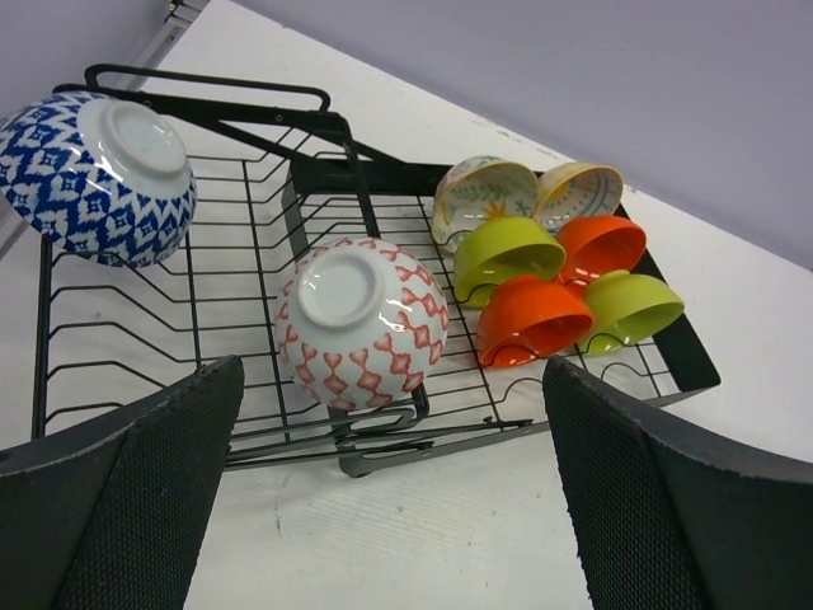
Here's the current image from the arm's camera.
Can you see if the orange bowl at (531, 318) is left of the fingertips?
=> Nope
Horizontally speaking, is the dish rack at (288, 183) right of the tool tip?
=> Nope
By how much, and which way, is the blue-white bowl at (94, 168) off to the side of the gripper? Report lengths in cm. Just the number. Use signs: + is left.
=> 16.1
